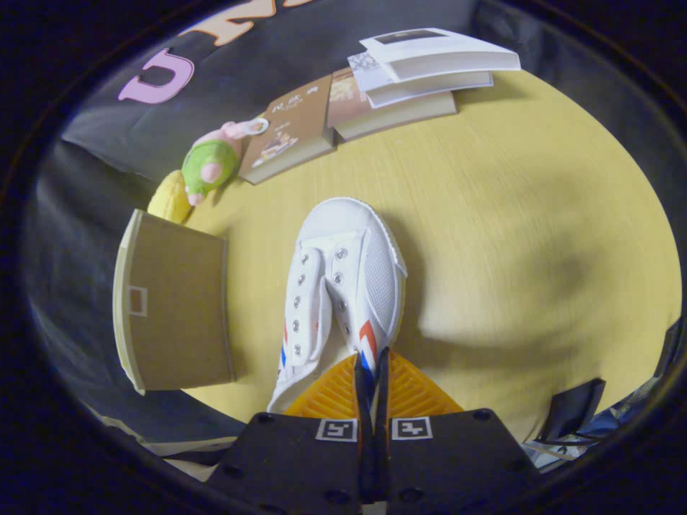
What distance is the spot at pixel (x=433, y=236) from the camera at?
21.5 cm from the camera.
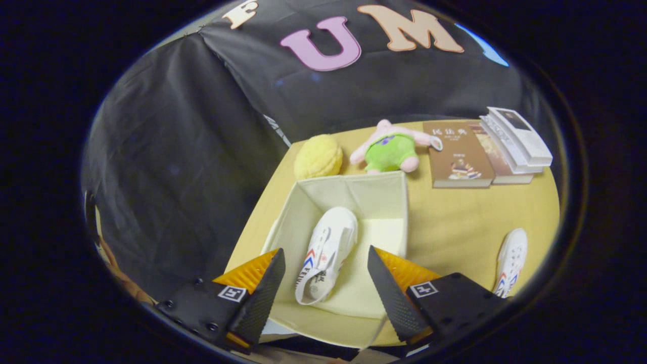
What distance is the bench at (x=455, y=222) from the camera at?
27.7 cm from the camera.
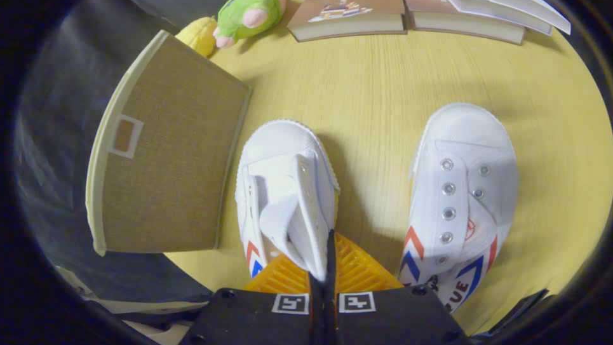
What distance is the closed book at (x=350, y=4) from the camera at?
19.5 cm from the camera.
